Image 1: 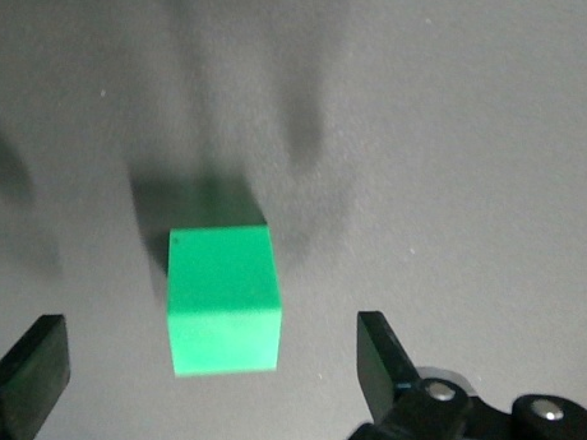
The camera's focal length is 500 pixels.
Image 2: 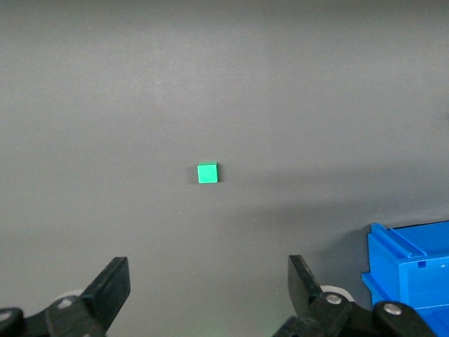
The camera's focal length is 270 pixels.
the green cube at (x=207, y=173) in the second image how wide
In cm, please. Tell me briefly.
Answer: Just about 3.8 centimetres.
